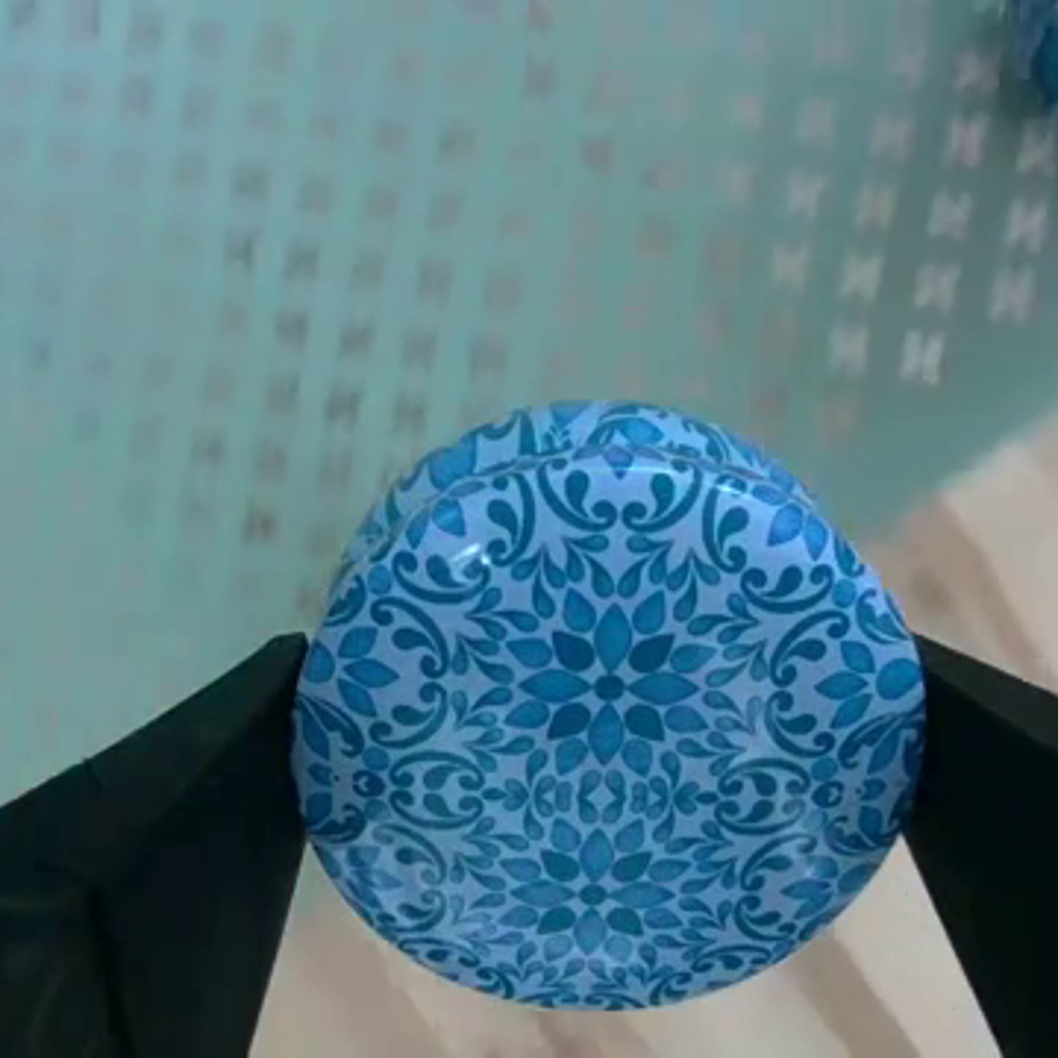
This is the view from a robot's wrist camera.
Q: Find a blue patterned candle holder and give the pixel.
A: column 603, row 747
